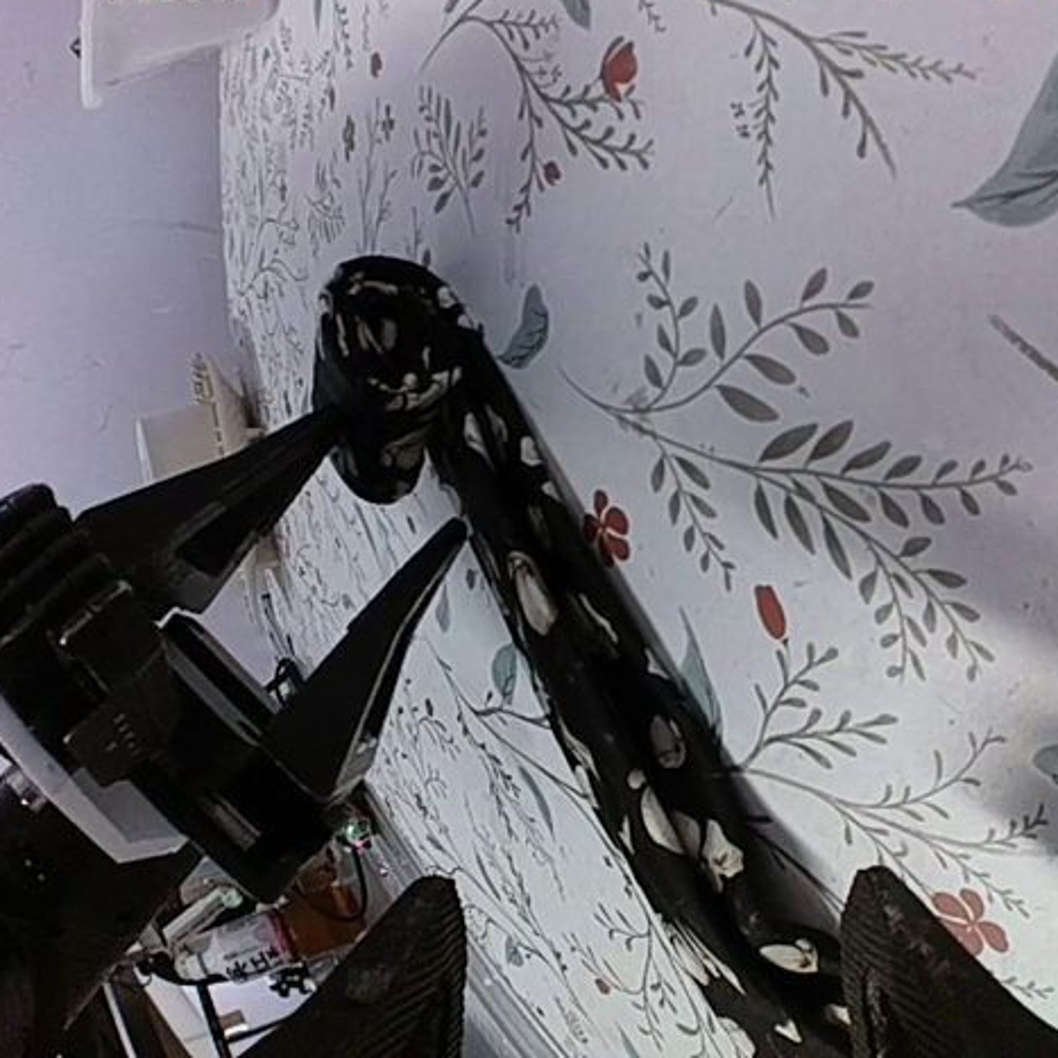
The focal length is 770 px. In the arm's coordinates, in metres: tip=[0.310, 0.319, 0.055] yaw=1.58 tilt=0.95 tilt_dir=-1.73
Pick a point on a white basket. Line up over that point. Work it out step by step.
White basket: pixel (143, 16)
Where the gripper would land: (866, 777)
Gap right in the image: about -0.347 m
Gap up in the image: about 0.232 m
Image right, in the arm's axes = (cos(yaw), sin(yaw)) = (cos(1.58), sin(1.58)) = (-0.009, 1.000)
Image up, in the arm's axes = (-sin(yaw), cos(yaw)) = (-1.000, -0.009)
Move = gap right * image right + gap up * image up = -0.347 * (-0.009, 1.000) + 0.232 * (-1.000, -0.009) = (-0.229, -0.349) m
Goal = tip + move = (0.310, 0.319) + (-0.229, -0.349) = (0.081, -0.030) m
Distance to move = sqrt((-0.229)^2 + (-0.349)^2) = 0.417 m
Lined up before the move (within 0.02 m)? 0.417 >= 0.02, so no
